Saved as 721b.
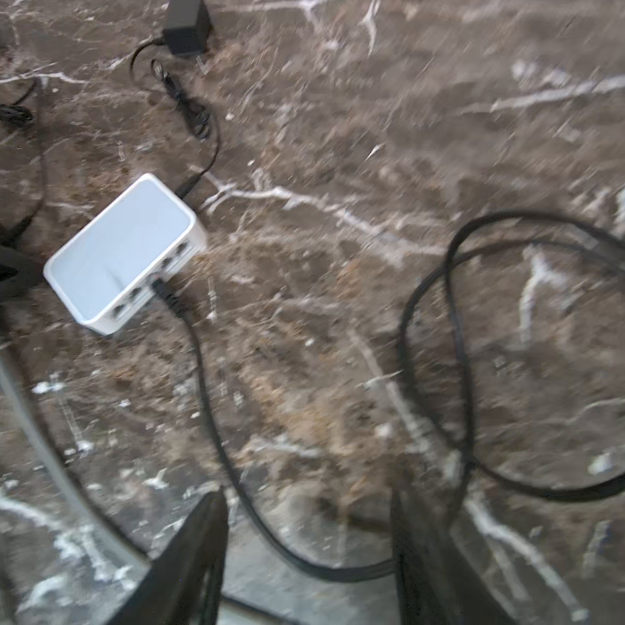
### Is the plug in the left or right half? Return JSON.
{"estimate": "left"}

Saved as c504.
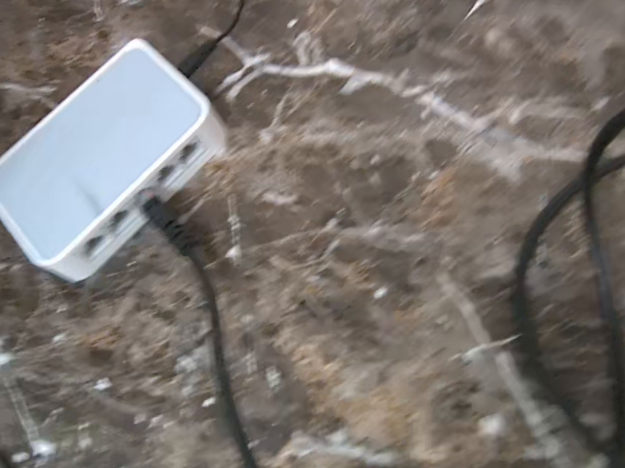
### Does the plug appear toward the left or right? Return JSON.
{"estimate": "left"}

